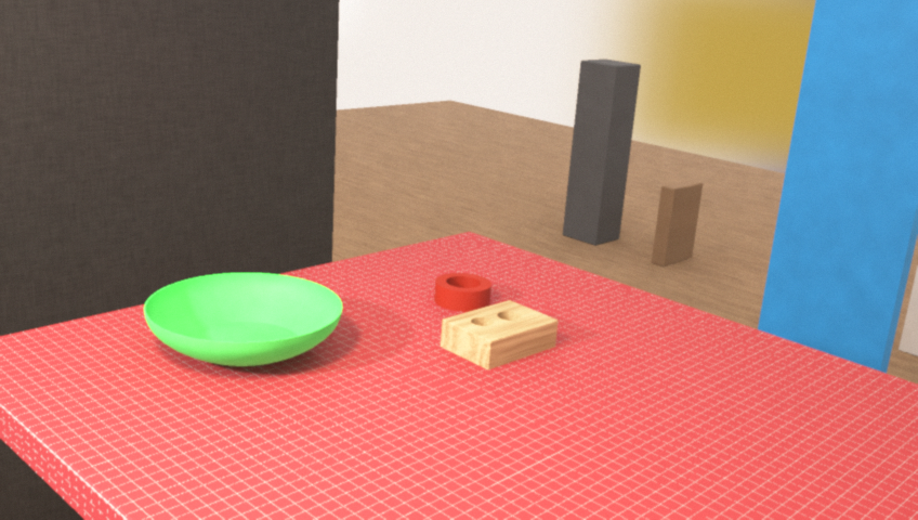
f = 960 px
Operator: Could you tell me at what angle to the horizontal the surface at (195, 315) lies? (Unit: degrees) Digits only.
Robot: 33
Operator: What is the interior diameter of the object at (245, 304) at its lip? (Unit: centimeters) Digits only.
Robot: 14.6
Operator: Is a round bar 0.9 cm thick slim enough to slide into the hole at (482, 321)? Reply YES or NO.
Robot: YES
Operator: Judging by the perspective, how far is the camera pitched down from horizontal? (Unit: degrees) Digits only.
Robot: 18
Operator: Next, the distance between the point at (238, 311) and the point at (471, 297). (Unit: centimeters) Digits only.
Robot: 20.3
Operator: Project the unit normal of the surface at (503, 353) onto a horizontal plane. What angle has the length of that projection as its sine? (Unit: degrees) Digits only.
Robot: 90
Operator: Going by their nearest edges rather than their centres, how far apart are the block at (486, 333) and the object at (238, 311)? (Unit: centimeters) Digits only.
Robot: 8.2
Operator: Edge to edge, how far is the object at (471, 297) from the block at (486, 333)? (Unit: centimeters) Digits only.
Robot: 4.0
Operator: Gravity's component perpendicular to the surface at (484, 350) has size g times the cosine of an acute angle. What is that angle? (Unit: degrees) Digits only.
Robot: 89
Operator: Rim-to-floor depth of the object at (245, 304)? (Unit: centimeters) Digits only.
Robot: 3.2
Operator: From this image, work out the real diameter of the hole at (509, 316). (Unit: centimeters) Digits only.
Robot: 2.0
